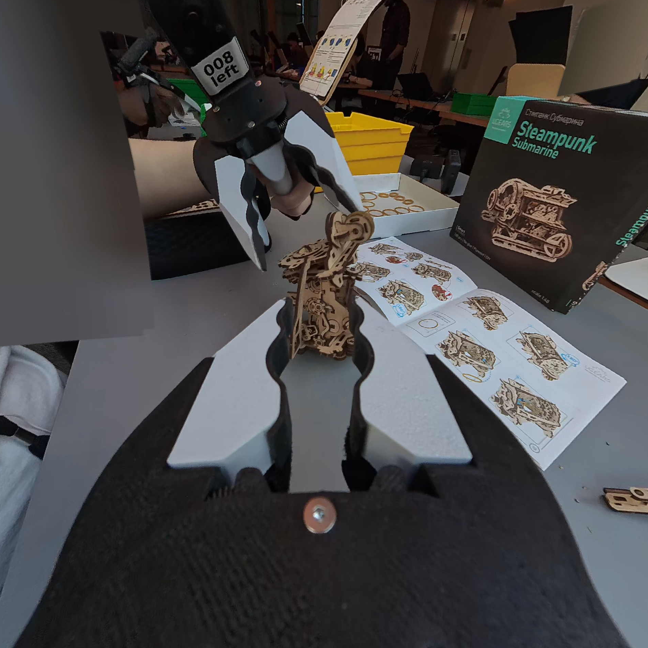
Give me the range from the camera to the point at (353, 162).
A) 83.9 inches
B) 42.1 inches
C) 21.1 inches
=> C
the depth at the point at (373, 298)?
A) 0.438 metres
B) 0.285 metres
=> B
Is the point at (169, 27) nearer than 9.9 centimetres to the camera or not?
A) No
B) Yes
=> A
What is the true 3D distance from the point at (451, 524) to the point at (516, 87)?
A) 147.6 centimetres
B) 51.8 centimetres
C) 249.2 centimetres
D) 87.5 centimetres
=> C
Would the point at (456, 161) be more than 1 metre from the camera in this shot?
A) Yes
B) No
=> B
